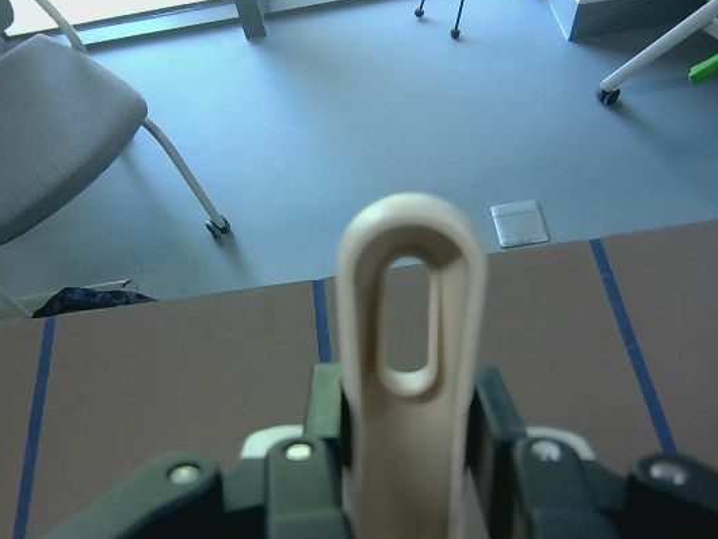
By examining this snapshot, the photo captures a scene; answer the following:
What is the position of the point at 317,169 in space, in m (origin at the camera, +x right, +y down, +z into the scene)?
(-0.113, -0.272, 1.704)

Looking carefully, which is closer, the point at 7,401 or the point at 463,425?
the point at 463,425

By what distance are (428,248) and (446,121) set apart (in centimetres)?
169.7

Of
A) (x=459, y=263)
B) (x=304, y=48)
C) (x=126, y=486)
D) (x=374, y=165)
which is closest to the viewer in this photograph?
(x=126, y=486)

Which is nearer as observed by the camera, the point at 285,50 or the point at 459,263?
the point at 459,263

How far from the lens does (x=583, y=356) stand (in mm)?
479

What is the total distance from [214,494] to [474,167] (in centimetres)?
162.3

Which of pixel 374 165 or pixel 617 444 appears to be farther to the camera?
pixel 374 165

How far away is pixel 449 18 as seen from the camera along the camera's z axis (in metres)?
2.020

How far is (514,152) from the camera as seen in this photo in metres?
1.673

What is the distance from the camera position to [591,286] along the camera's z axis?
510mm

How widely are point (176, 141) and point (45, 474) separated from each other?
148.2 centimetres

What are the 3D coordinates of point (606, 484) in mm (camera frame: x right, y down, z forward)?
(42, 37, 107)

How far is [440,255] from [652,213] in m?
1.564

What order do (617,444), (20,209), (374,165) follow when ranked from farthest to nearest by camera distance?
(374,165) > (20,209) > (617,444)

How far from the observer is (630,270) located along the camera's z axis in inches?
20.22

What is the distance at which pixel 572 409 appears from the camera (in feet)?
1.507

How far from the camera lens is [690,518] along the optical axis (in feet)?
0.312

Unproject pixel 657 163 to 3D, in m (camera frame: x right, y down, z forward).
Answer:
(0.767, -0.273, 1.607)

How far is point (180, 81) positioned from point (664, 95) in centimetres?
143.9

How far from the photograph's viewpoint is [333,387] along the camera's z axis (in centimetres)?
13.8

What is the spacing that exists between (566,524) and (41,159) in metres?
1.171

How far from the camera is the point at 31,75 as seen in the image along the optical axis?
119.6 cm
